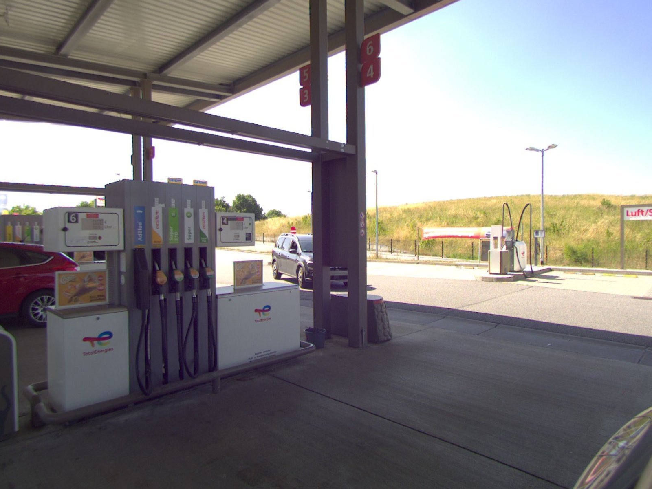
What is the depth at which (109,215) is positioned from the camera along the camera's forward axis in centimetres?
336

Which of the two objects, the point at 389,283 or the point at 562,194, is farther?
the point at 562,194

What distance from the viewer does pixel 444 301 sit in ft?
31.7

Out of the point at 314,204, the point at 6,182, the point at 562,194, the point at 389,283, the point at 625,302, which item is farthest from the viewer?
the point at 562,194

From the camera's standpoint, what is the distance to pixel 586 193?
59338 mm

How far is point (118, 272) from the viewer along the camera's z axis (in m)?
3.60

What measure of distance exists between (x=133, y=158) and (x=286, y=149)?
23.5 feet

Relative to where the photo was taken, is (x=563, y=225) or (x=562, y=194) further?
(x=562, y=194)

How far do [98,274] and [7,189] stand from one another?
24.2ft

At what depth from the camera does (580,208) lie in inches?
1765

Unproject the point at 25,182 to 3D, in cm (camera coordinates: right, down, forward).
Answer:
(-655, -130, 835)

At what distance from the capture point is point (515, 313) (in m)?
8.19

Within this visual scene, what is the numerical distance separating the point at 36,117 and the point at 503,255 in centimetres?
1398

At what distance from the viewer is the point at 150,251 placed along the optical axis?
11.9ft

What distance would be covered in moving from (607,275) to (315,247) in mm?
13131

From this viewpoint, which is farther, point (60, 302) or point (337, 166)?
point (337, 166)

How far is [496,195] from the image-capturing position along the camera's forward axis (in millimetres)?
64719

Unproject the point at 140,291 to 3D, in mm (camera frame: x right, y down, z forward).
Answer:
(-1658, 407, 3516)

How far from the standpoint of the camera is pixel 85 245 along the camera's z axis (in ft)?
10.6

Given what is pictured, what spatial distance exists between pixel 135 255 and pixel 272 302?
6.19m

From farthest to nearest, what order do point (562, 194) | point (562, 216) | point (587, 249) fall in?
point (562, 194), point (562, 216), point (587, 249)

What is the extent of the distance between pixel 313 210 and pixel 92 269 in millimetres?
3326

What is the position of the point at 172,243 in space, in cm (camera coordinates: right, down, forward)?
(-148, -1, 381)
